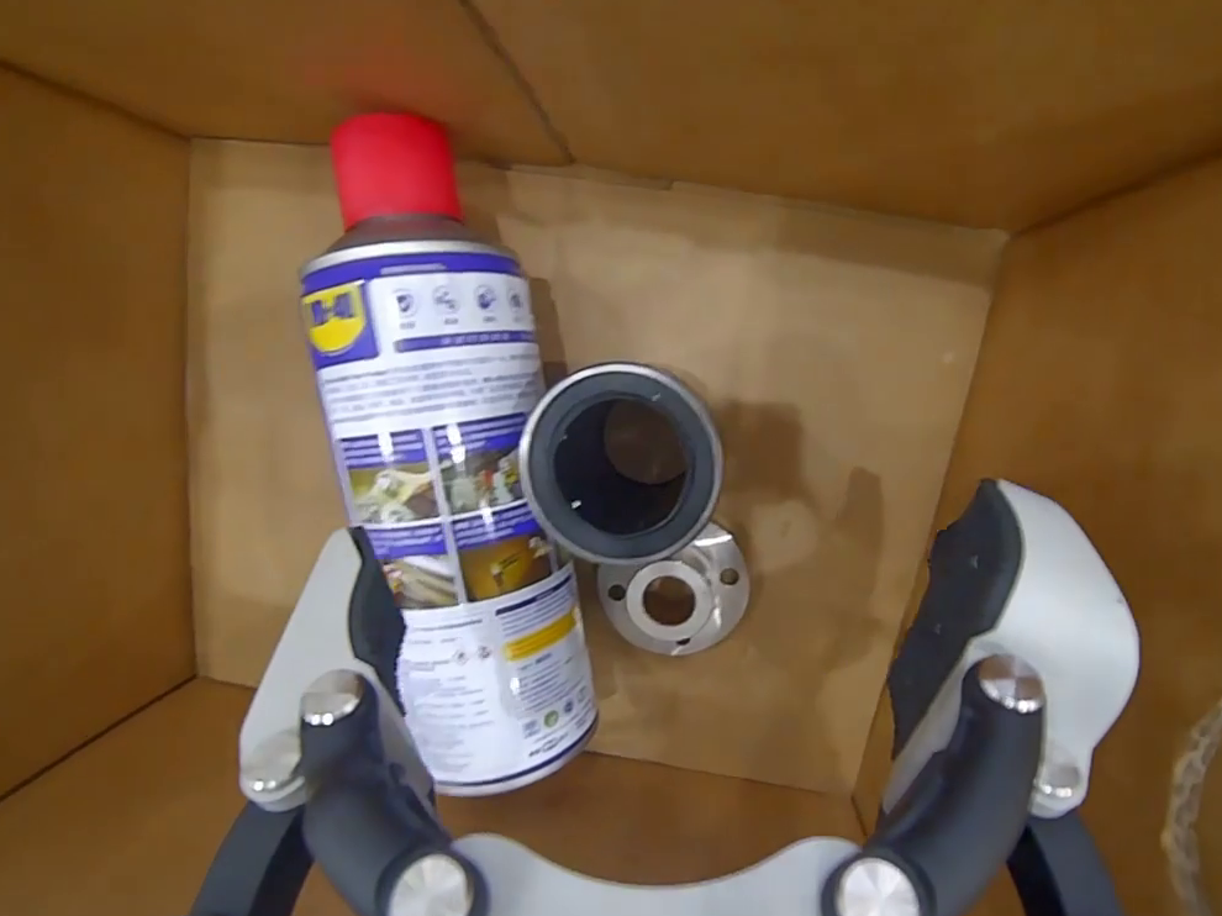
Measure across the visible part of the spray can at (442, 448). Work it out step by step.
True size ~ 19.7 cm
Endpoints: (380, 114), (507, 790)
Size in the image = sqrt((507 - 380)**2 + (790 - 114)**2) = 688 px
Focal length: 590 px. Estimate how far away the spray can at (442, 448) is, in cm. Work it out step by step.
Depth = focal length * true size / size in the image = 590 * 19.7 / 688 = 16.9 cm
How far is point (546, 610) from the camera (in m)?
0.18
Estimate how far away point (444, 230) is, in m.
0.16
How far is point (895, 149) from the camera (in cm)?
14.0
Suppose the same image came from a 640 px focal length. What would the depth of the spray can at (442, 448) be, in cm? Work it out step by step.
Depth = focal length * true size / size in the image = 640 * 19.7 / 688 = 18.3 cm
